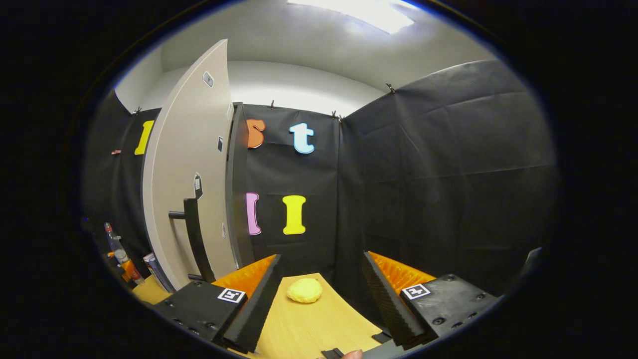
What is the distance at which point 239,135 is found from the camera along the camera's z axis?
50.4cm

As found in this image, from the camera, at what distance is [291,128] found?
43.96 inches

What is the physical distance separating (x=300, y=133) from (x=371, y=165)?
1.904 feet

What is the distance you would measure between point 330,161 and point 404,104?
0.742 m

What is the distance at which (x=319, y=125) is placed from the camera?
1.235 meters

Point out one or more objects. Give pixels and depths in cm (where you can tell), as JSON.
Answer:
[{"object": "cabinet door", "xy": [187, 189], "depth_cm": 17.2}, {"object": "bottle", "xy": [119, 256]}, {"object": "table", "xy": [309, 329]}]

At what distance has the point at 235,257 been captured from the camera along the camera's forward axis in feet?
1.316

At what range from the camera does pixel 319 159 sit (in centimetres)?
120.9

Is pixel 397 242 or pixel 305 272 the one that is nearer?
pixel 397 242

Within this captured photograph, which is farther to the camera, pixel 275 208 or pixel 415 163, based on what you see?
pixel 275 208

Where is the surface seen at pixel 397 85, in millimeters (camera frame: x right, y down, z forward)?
(1307, -1863, 1980)

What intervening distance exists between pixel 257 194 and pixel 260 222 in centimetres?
21.6

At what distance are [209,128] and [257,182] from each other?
2.583 ft

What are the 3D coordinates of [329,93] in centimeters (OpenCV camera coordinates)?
(11.2, -122.7, 164.9)

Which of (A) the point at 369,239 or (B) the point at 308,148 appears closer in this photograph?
(A) the point at 369,239

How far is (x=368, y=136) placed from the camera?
3.188 ft

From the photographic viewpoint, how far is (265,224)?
100.8 cm

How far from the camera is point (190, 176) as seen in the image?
18.3 centimetres
